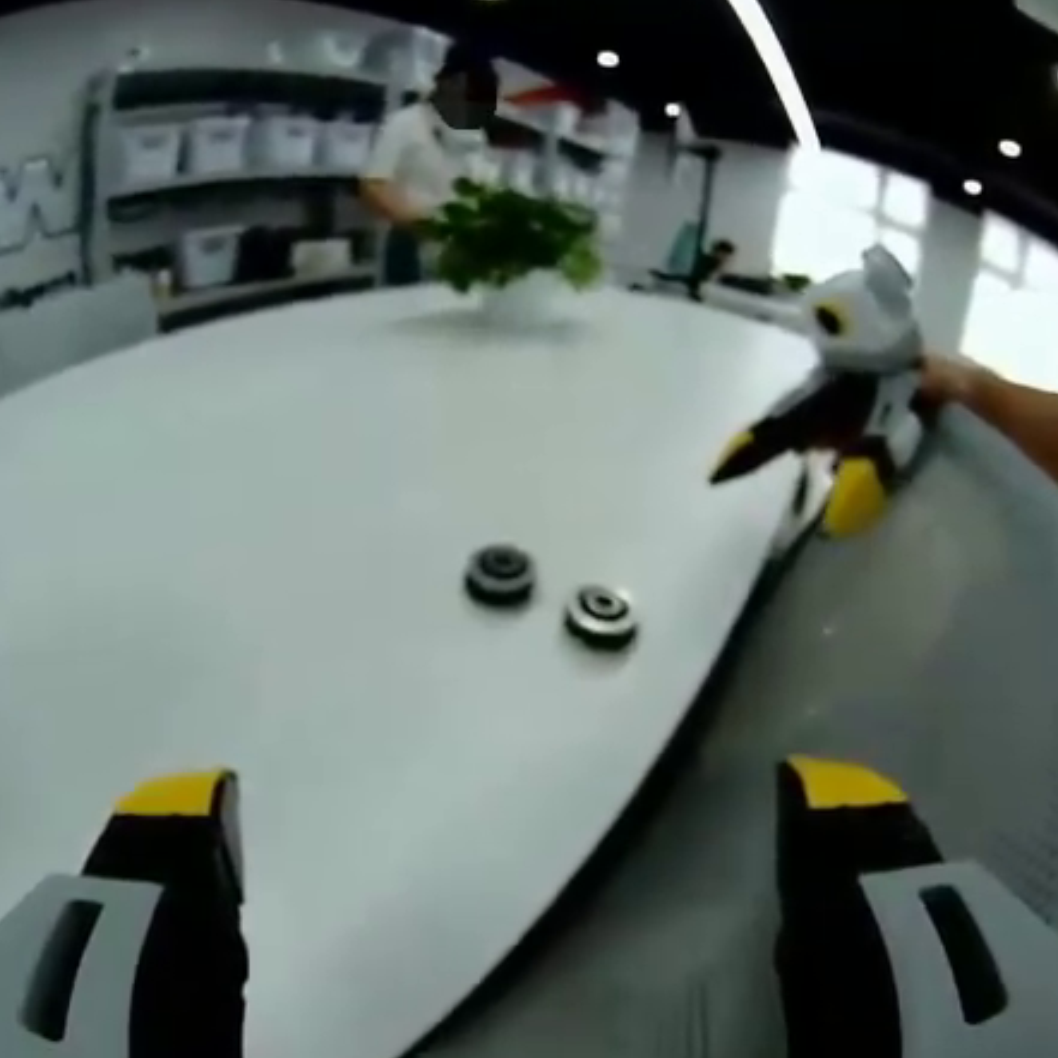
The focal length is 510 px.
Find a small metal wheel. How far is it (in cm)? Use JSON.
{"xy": [600, 617], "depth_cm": 27.5}
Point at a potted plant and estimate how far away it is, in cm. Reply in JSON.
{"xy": [514, 245], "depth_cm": 80.5}
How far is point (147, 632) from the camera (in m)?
0.252
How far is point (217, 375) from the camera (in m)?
0.646
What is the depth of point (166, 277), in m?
1.659
